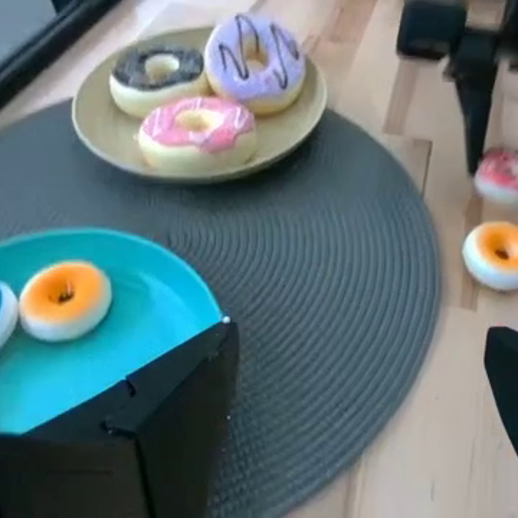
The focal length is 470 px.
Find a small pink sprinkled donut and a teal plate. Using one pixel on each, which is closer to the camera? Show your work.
Small pink sprinkled donut: pixel (196, 137), depth ~ 31.1 cm
Teal plate: pixel (39, 379), depth ~ 24.9 cm
Compare the depths: 24.9 < 31.1
Answer: teal plate
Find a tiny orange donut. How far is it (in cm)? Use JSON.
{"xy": [500, 245], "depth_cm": 30.3}
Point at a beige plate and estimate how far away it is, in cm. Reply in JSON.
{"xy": [107, 128], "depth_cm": 36.2}
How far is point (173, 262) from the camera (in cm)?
27.0
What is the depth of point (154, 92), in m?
0.358
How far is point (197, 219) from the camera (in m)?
0.323
